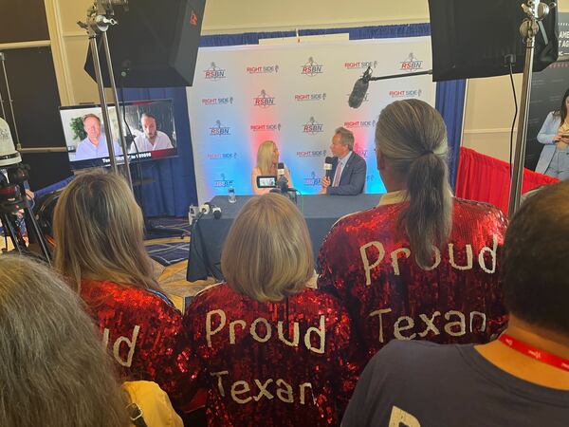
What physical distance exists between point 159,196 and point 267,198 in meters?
4.75

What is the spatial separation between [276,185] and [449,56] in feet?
7.39

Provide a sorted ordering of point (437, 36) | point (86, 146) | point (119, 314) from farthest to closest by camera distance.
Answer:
1. point (86, 146)
2. point (437, 36)
3. point (119, 314)

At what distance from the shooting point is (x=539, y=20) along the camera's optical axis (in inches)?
51.3

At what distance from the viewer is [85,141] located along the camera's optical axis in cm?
455

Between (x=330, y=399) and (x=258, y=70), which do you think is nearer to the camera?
(x=330, y=399)

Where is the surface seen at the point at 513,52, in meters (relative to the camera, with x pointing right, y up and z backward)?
(0.80, 0.56, -1.49)

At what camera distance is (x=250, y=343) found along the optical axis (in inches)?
43.9

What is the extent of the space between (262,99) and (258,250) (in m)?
4.26

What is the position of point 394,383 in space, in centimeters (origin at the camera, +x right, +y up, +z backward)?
(16, -25, -62)

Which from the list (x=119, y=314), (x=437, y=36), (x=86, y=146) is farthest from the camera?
(x=86, y=146)

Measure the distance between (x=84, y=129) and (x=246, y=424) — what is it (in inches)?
163

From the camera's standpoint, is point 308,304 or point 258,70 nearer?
point 308,304

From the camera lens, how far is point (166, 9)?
160 centimetres

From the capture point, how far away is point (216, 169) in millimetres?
5324

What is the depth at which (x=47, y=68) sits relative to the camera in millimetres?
5250

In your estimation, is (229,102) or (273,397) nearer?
(273,397)

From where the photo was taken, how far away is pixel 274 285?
3.62 ft

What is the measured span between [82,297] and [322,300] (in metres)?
0.62

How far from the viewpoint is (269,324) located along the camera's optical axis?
1104 mm

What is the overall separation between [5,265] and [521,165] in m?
1.42

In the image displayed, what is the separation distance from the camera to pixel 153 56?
1.63 meters

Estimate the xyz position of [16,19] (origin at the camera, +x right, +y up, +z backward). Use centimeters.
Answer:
(-319, 231, -509)
